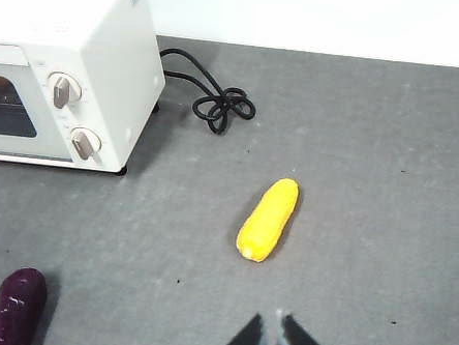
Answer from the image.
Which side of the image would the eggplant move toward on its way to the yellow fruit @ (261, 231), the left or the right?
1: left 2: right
2

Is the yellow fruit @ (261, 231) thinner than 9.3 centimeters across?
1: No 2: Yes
2

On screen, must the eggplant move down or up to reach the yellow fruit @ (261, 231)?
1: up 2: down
1

